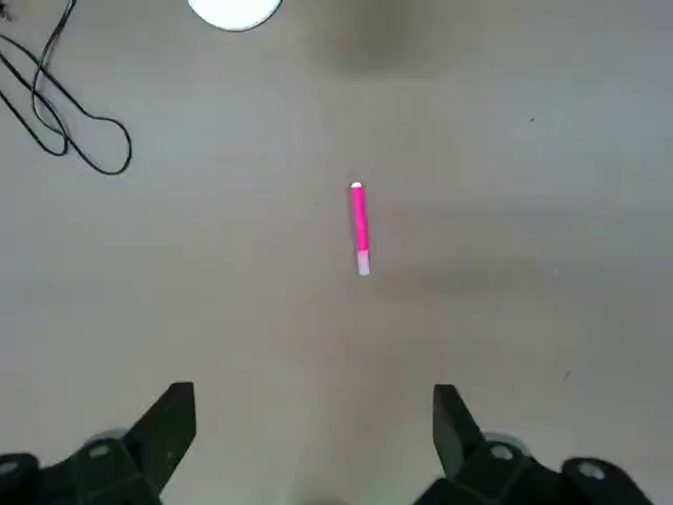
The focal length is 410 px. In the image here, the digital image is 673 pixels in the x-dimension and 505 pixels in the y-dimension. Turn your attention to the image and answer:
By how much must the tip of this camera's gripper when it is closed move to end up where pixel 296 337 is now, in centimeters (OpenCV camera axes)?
(-5.7, 7.0, 47.1)

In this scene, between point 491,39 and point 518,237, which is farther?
point 518,237

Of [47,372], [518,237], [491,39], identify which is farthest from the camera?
[47,372]

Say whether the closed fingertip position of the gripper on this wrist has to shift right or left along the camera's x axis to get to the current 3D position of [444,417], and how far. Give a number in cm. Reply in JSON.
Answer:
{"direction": "right", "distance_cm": 4.0}

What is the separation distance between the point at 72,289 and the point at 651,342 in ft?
2.938

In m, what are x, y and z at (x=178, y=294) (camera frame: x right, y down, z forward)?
(-0.241, 0.054, 0.612)

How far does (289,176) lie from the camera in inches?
22.70

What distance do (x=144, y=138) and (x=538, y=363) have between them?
2.223ft

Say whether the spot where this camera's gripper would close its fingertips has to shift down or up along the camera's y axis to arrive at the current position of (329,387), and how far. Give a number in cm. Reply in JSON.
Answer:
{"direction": "down", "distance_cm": 15.4}

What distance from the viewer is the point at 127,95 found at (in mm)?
553

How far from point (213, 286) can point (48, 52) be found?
1.256ft

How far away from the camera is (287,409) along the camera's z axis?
2.143ft

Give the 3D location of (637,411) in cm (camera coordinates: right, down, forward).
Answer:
(48.7, 25.0, 65.8)

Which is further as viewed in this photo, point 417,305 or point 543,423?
point 543,423

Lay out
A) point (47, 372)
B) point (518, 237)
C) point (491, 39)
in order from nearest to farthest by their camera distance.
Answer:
point (491, 39), point (518, 237), point (47, 372)

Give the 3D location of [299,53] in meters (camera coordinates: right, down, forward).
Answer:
(-0.052, -0.275, 0.543)

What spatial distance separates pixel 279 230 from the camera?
1.945 feet

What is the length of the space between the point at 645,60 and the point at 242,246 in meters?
0.610

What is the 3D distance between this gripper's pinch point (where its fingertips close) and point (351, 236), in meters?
0.447

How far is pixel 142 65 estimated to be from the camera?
545 mm

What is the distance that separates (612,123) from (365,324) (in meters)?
0.451

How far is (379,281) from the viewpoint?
1.997 ft

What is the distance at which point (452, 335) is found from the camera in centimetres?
62.8

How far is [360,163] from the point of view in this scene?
0.573m

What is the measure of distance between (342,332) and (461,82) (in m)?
0.395

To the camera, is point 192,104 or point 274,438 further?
point 274,438

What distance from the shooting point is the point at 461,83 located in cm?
55.2
